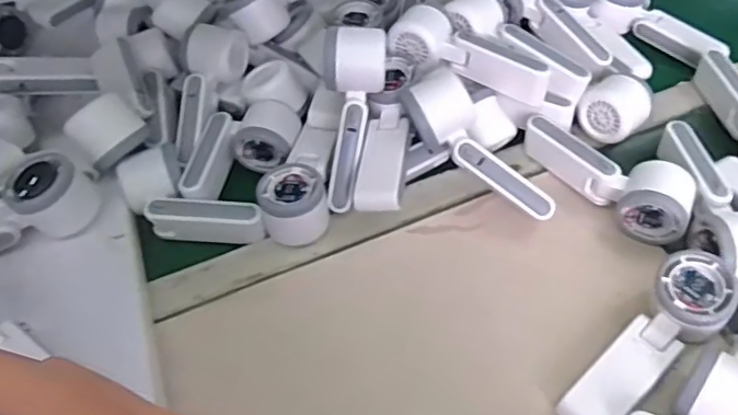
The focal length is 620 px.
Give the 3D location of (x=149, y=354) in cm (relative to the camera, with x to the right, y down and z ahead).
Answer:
(-17.3, 11.6, 50.9)

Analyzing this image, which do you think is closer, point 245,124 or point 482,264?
point 482,264

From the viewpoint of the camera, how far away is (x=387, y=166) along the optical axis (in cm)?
54.0

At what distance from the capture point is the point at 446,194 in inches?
23.52

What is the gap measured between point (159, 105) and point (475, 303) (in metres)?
0.385

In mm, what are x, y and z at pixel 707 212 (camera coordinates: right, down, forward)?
(290, 5, 511)

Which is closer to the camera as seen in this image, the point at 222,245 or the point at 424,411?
the point at 424,411

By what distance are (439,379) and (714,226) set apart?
258 mm

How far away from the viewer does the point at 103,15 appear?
2.451ft

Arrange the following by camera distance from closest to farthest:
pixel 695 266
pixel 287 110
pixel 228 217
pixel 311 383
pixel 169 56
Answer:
pixel 695 266 → pixel 311 383 → pixel 228 217 → pixel 287 110 → pixel 169 56

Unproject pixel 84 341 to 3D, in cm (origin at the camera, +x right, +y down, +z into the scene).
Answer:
(-21.8, 10.2, 49.8)

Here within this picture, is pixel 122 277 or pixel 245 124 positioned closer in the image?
pixel 122 277

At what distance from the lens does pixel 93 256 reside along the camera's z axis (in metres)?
0.540

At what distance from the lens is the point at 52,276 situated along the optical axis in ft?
1.706

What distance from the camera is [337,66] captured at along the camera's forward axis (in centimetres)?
54.2

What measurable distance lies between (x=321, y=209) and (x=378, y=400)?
0.570ft

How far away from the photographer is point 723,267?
46.0cm

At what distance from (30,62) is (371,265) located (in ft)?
1.380

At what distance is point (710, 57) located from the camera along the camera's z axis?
24.34 inches

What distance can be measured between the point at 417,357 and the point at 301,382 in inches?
3.82

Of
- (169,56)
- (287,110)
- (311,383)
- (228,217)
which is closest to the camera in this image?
(311,383)

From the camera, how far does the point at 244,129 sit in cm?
60.8

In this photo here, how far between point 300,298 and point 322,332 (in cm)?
3.5
